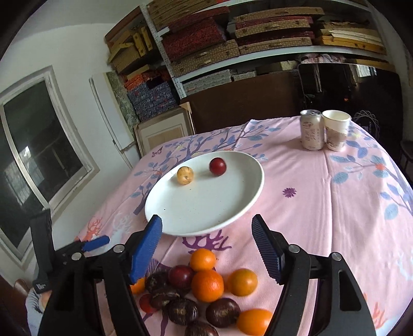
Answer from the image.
Of the two, the white plate located at (206, 211) and the red fruit located at (217, 166), the one nearest the camera is the white plate.
The real-world width of the yellow fruit located at (185, 175) is close to four centimetres.
From the white plate located at (206, 211) to the yellow fruit located at (185, 175) it is twelve centimetres.
The red fruit located at (217, 166) measures four centimetres across.
